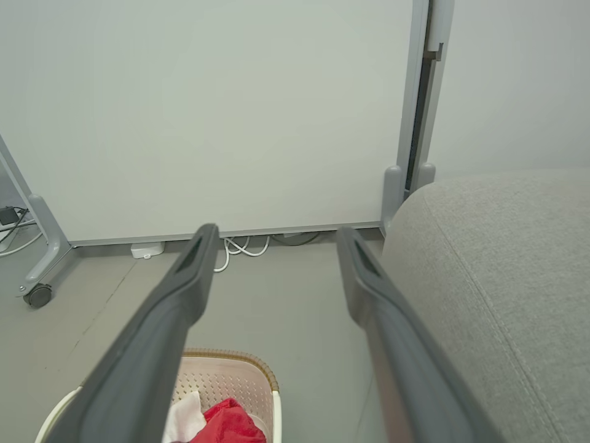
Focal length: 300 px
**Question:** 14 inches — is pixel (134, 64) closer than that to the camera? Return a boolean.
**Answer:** False

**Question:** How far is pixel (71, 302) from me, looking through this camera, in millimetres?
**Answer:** The camera is 763 millimetres from pixel (71, 302).

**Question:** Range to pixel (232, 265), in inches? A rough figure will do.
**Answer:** Looks like 33 inches.

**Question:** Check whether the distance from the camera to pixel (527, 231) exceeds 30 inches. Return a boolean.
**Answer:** False

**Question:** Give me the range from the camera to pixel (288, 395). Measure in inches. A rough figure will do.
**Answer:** 21 inches.

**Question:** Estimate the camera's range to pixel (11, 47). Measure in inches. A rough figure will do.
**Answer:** Estimated at 23 inches.

